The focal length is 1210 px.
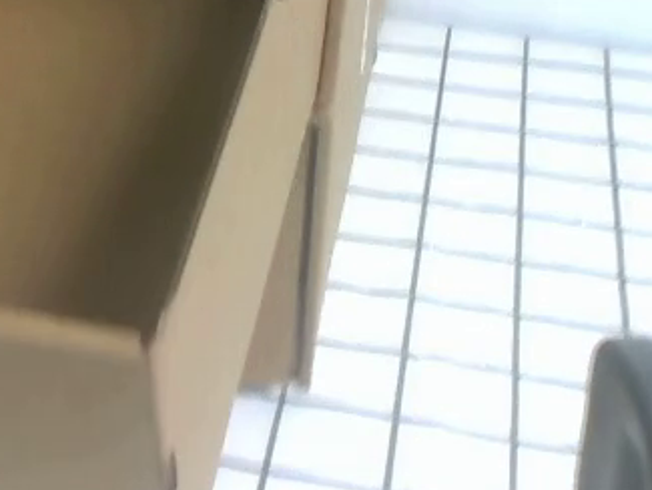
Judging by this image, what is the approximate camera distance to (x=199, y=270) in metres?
0.236

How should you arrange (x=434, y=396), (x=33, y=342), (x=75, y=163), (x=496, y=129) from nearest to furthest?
(x=33, y=342)
(x=75, y=163)
(x=434, y=396)
(x=496, y=129)

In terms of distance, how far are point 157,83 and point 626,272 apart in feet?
0.910

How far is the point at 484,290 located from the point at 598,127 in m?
0.167

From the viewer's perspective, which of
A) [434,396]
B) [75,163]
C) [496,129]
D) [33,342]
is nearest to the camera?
[33,342]

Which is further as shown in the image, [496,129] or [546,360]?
[496,129]

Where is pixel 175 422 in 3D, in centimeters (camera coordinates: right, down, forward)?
(-3.0, 3.5, 24.2)

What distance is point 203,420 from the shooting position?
0.280 metres

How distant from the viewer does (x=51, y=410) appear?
22.6cm

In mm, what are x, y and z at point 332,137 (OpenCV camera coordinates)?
(2, -37, 420)

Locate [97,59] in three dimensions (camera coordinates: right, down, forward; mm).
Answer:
(-81, -66, 423)

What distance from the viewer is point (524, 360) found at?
0.542m

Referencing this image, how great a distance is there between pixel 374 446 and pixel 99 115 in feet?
0.594

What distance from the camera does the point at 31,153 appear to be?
1.293ft

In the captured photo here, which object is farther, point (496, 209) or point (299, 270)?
point (496, 209)

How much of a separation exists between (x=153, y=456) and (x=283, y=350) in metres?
0.265

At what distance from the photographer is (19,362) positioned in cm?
21.4

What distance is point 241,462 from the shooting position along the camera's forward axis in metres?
0.483

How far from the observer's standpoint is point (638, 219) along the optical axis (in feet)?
2.071

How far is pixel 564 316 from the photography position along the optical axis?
0.568 m

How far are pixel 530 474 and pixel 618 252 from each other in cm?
15.9

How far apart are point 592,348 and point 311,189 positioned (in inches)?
7.22

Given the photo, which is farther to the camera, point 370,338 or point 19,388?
point 370,338
